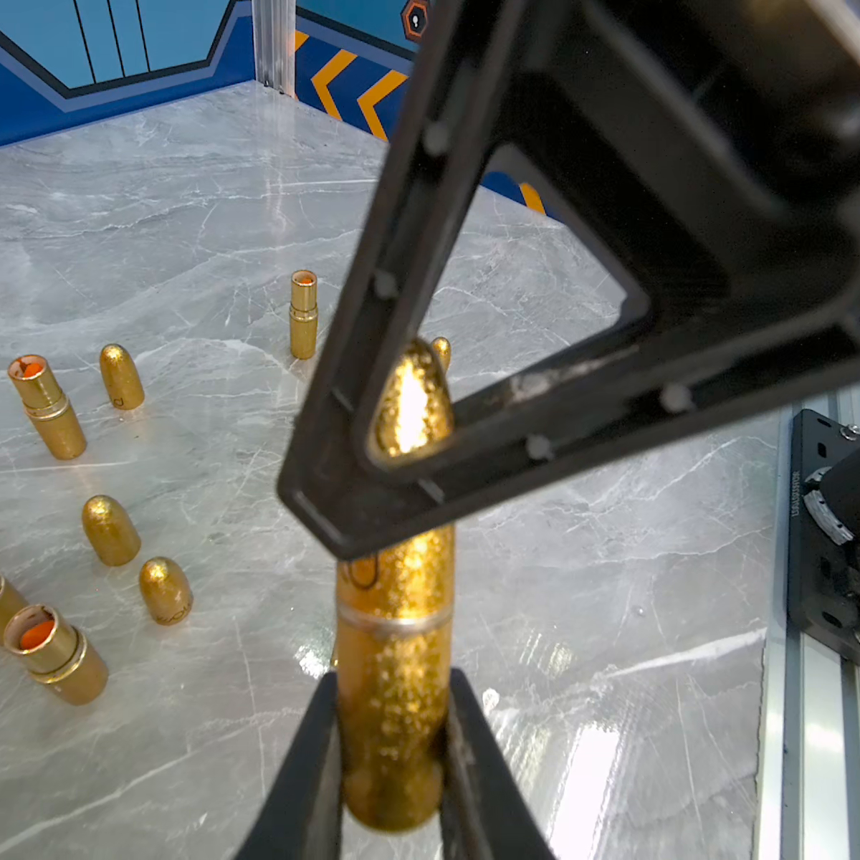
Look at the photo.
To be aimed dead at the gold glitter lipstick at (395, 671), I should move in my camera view up.
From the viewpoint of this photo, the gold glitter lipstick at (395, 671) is 74 mm away.
